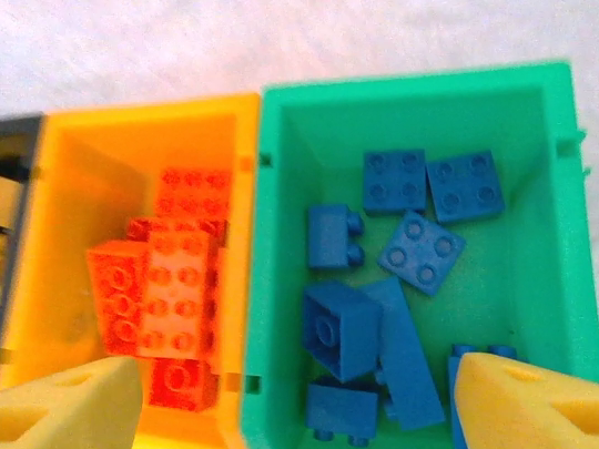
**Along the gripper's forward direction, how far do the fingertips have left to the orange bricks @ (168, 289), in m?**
About 0.112 meters along the axis.

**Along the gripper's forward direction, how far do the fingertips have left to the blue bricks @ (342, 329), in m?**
About 0.072 meters along the axis.

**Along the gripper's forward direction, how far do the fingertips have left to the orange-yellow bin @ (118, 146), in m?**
About 0.163 meters along the axis.

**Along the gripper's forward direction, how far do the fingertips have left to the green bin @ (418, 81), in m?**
About 0.110 meters along the axis.

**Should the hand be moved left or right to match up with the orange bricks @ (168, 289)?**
Left, as far as I can tell.

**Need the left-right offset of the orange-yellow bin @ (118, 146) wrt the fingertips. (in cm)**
About 9.7 centimeters to the left.

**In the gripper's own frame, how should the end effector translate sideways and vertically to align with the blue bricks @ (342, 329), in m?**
In the gripper frame, pointing the fingers straight at the blue bricks @ (342, 329) calls for a shift of 0.020 meters to the right and 0.049 meters down.

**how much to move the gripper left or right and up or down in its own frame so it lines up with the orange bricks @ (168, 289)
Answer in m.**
It's 0.064 meters to the left and 0.059 meters down in the gripper's frame.

